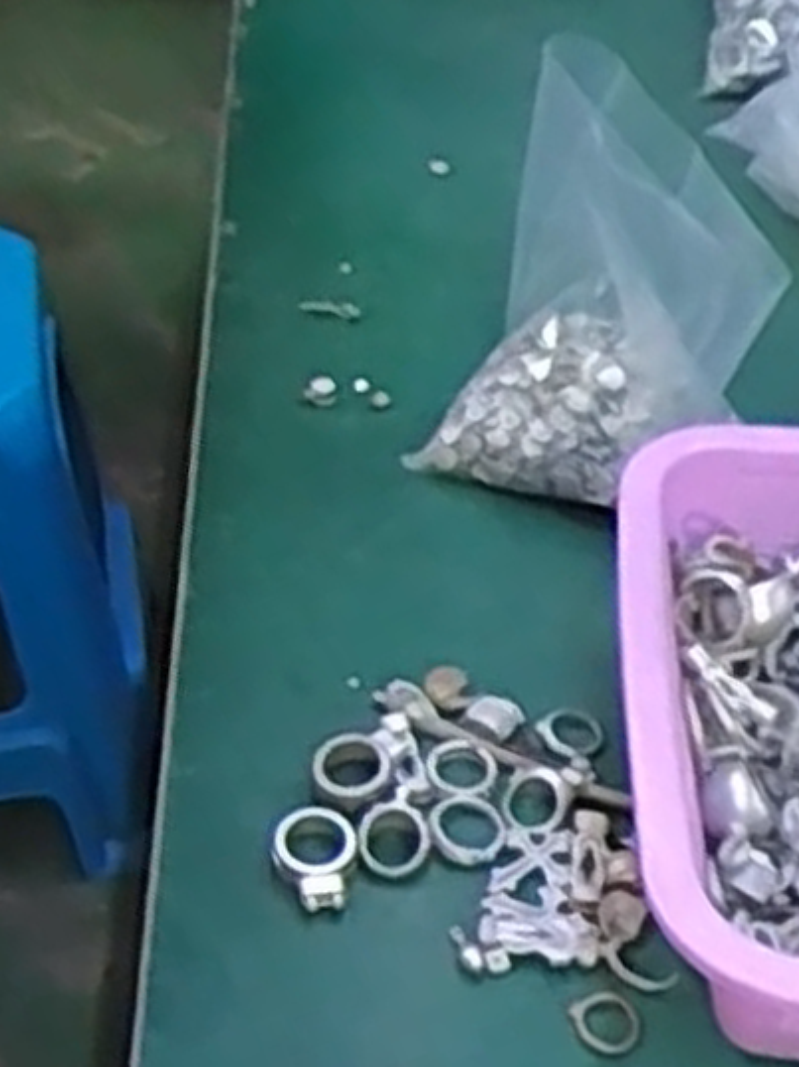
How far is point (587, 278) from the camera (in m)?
0.548
